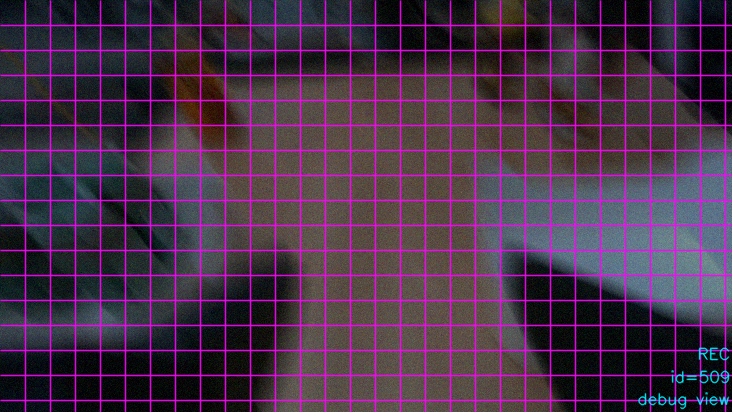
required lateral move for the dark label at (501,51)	right
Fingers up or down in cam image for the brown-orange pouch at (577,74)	up
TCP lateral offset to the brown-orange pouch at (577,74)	right by 207 mm
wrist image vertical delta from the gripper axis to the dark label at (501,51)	up by 83 mm
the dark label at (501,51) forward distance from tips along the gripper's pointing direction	390 mm
